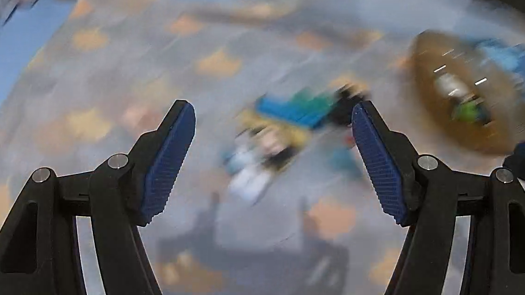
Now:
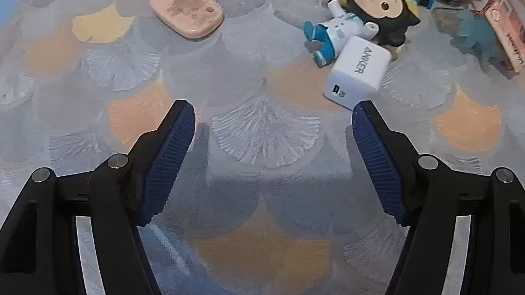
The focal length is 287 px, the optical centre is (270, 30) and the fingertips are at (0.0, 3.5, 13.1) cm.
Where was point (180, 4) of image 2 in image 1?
[144, 122]
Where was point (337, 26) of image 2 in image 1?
[240, 154]
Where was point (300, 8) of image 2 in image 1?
[222, 134]
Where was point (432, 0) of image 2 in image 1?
[325, 126]
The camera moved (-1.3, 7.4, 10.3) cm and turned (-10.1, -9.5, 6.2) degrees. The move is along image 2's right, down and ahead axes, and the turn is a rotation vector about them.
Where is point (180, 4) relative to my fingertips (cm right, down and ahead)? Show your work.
Same point in image 1: (144, 122)
Lens distortion: too large to triangulate
Depth by eye ≈ 18.7 cm
Right of the camera ≈ -6.1 cm
Down from the camera ≈ -1.8 cm
From the fingertips = (right, down, depth) − fingertips = (-6.1, -1.8, 18.7) − (0.0, 3.5, 13.1) = (-6.1, -5.3, 5.6) cm
Between the fingers? no
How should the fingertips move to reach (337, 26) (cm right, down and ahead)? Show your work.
Same point in image 1: (240, 154)
Lens distortion: too large to triangulate
Depth by eye ≈ 16.4 cm
Right of the camera = (x − centre x) × depth / focal length = (337 − 270) × 16.4 / 287 = 3.8 cm
Down from the camera = (y − centre y) × depth / focal length = (26 − 30) × 16.4 / 287 = -0.2 cm
From the fingertips = (right, down, depth) − fingertips = (3.8, -0.2, 16.4) − (0.0, 3.5, 13.1) = (3.8, -3.7, 3.3) cm
Between the fingers? no
